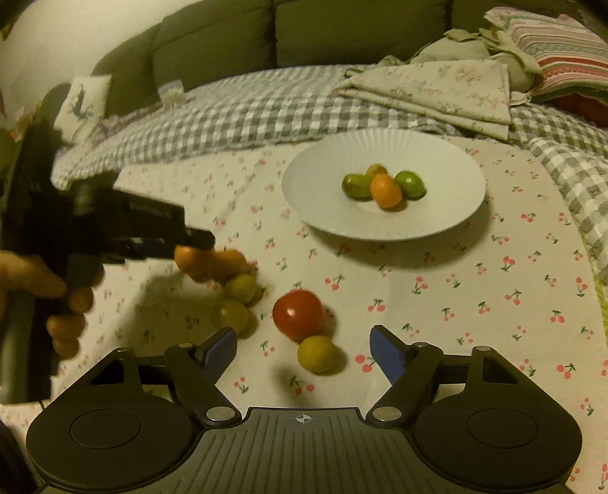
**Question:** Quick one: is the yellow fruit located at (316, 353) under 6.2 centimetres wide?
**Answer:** Yes.

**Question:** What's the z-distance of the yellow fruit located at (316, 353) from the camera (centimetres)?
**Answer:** ~17.5 centimetres.

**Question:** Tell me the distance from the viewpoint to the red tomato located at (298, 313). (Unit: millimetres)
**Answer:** ~191 millimetres.

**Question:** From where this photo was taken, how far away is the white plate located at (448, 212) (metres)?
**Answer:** ~0.229 metres.

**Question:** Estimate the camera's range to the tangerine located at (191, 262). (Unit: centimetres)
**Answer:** ~23.1 centimetres.

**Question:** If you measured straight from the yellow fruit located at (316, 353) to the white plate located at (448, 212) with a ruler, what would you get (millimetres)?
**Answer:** ~168 millimetres.

